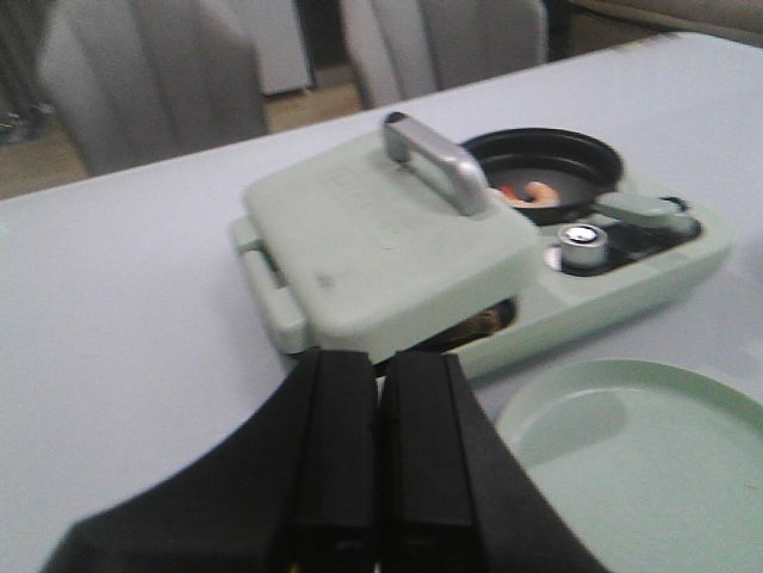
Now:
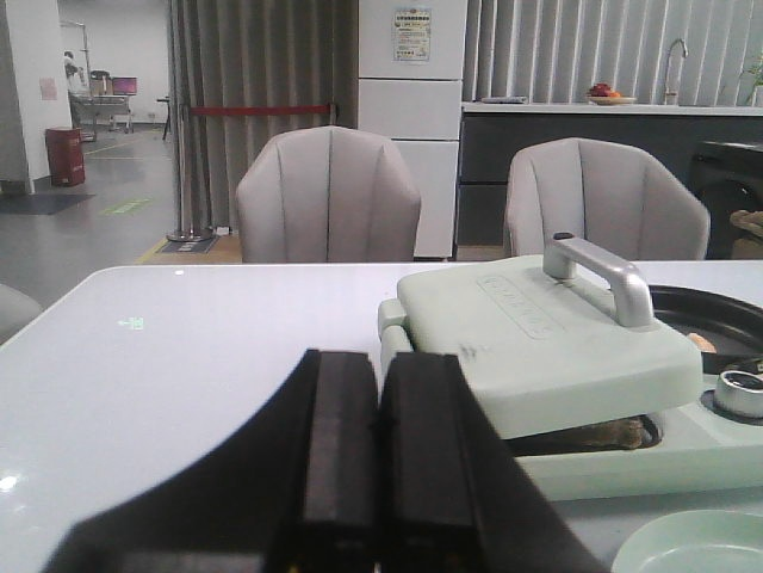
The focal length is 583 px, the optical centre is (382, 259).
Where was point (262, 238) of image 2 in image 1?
[92, 124]
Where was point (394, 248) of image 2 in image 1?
[242, 109]
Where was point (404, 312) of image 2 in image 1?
[257, 233]
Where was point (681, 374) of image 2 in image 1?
[520, 259]
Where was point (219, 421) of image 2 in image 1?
[90, 394]
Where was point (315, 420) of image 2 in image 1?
on the gripper
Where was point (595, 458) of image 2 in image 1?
[460, 353]
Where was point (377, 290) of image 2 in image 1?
[233, 182]
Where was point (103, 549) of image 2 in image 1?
on the gripper
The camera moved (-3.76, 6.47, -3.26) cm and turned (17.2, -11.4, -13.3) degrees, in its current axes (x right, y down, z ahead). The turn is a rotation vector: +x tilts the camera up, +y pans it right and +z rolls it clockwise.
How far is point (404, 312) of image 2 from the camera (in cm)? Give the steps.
In image 1: (257, 233)
Lens distortion: small
Without the rotation = (257, 233) rotated by (-17.2, 11.4, 13.3) degrees = (362, 394)
Disparity in y = 394 - 312 = 82 px
Pixels from centre = 394 - 259 = 135 px
Depth = (focal length · move down - pixels from centre · move ahead) / disparity = (583 · 6.47 - 135 · (-3.26)) / 82 = (3772.01 - (-440.1)) / 82 = 4212.11 / 82 = 51.4 cm
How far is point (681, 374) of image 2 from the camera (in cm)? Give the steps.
In image 1: (520, 259)
Lens distortion: small
Without the rotation = (520, 259) rotated by (-17.2, 11.4, 13.3) degrees = (636, 497)
Disparity in y = 497 - 374 = 123 px
Pixels from centre = 497 - 259 = 238 px
Depth = (focal length · move down - pixels from centre · move ahead) / disparity = (583 · 6.47 - 238 · (-3.26)) / 123 = (3772.01 - (-775.88)) / 123 = 4547.89 / 123 = 37.0 cm
